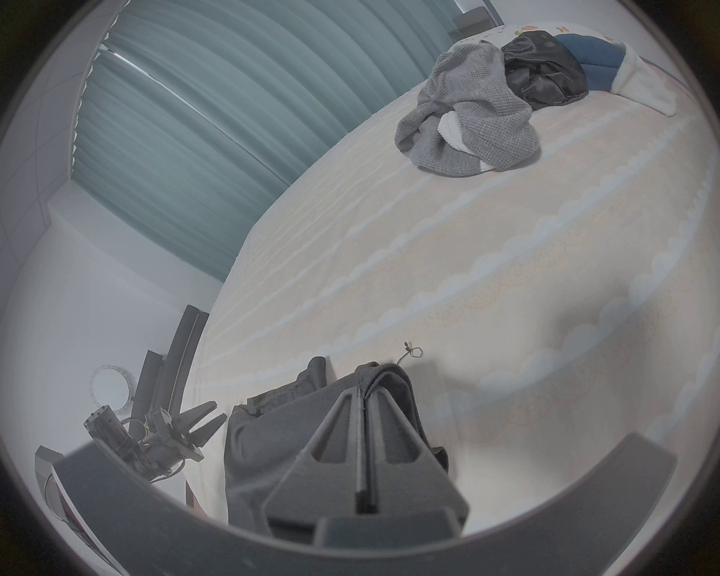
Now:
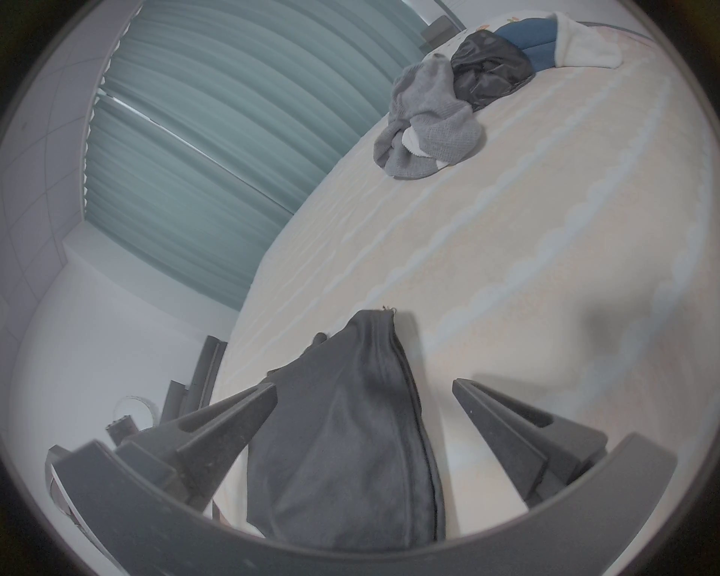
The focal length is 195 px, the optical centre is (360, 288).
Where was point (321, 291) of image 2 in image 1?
[318, 293]
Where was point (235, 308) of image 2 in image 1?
[219, 279]
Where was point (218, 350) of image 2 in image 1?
[197, 322]
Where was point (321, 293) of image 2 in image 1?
[318, 296]
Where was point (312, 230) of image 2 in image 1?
[310, 210]
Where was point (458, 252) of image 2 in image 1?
[511, 294]
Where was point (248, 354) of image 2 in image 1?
[228, 342]
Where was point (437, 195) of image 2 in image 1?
[481, 205]
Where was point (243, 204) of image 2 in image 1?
[237, 171]
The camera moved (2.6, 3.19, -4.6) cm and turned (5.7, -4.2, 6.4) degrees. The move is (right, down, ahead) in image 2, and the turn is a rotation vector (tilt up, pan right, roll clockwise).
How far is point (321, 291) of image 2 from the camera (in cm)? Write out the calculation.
Same point in image 1: (318, 293)
Lens distortion: small
Corrected for the turn = (318, 293) rotated by (-5.7, 4.2, -6.4) degrees = (334, 316)
Parallax in y = 316 - 291 = 25 px
Pixels from centre = 316 - 288 = 28 px
Depth = (focal length × move down - pixels from centre × move ahead) / parallax = (195 × 3.19 - 28 × (-4.6)) / 25 = (622.05 - (-128.8)) / 25 = 750.85 / 25 = 30.0 cm
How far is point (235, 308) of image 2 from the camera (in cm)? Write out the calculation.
Same point in image 1: (219, 279)
Lens distortion: too large to triangulate
Estimated depth ≈ 232.0 cm
